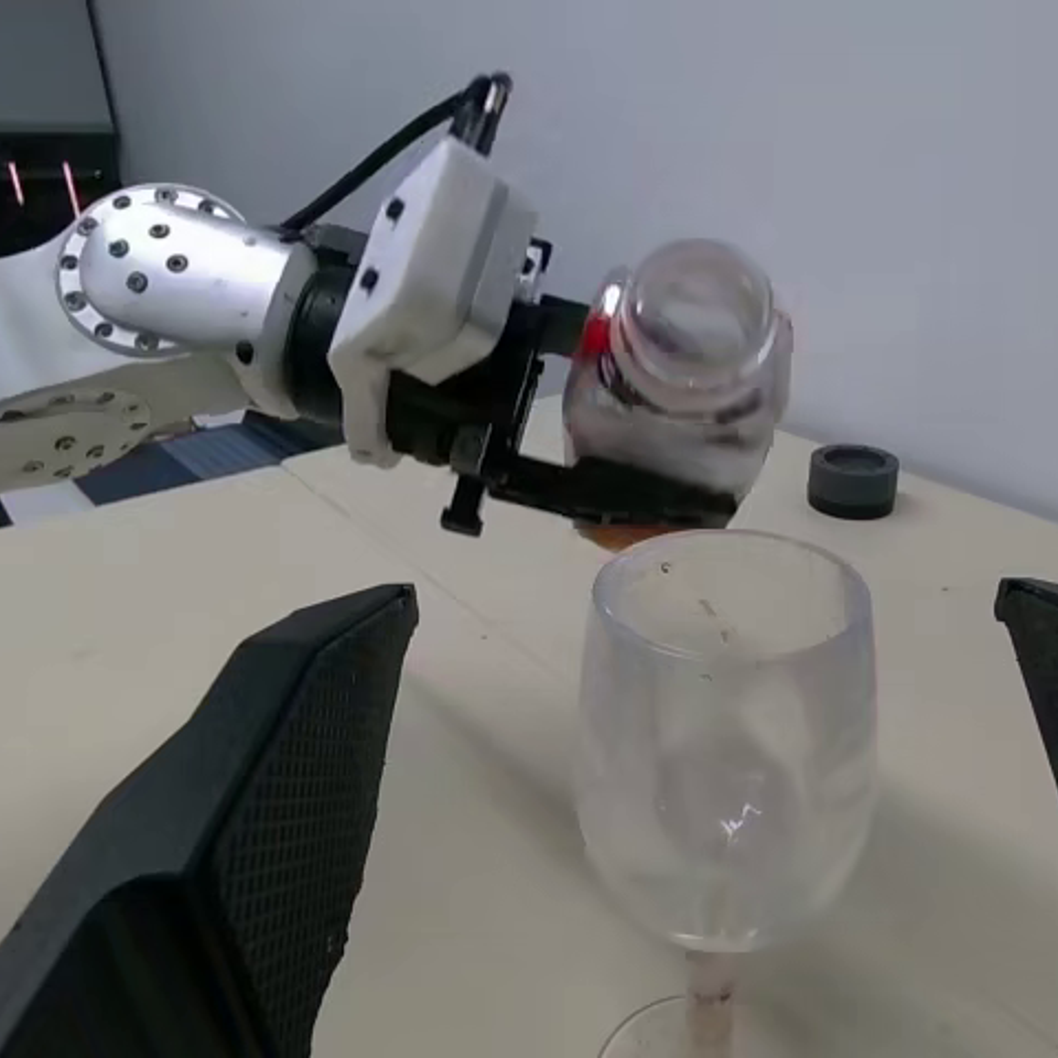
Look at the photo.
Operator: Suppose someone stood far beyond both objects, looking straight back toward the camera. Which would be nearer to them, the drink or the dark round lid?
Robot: the dark round lid
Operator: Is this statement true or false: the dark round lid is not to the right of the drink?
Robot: false
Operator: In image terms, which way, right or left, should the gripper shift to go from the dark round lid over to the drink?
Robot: left
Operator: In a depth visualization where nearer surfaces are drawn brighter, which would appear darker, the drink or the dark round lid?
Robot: the dark round lid
